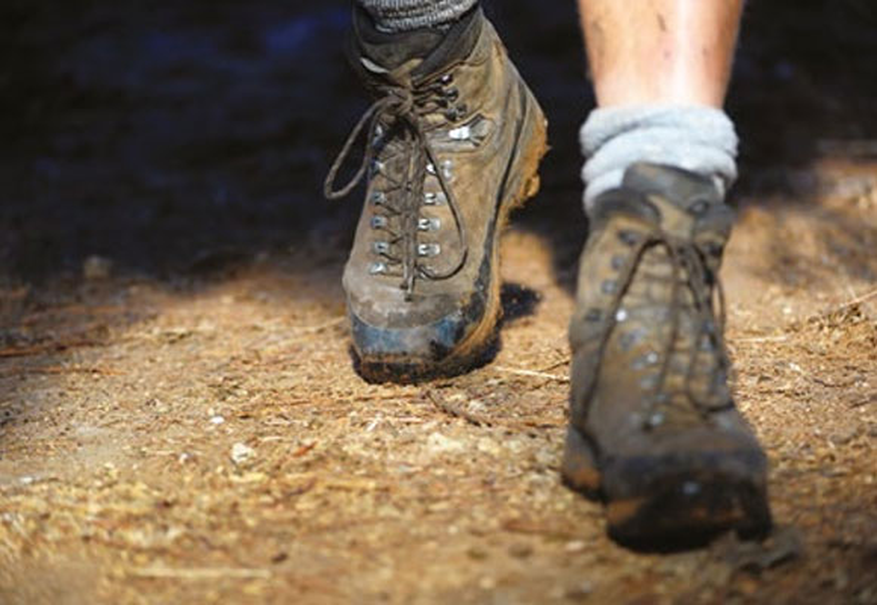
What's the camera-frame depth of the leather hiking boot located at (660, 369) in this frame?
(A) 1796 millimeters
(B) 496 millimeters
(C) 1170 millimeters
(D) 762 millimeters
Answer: C
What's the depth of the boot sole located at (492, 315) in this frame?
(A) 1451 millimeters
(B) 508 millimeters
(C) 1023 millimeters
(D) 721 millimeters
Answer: A
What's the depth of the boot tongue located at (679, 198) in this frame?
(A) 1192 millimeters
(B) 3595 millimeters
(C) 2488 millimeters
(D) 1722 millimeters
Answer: A
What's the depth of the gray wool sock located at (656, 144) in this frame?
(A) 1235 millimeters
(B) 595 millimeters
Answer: A
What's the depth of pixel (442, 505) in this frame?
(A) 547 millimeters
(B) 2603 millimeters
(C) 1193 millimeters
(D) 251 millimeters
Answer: C
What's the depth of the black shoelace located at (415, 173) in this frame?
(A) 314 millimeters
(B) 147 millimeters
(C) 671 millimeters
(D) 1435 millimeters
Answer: D
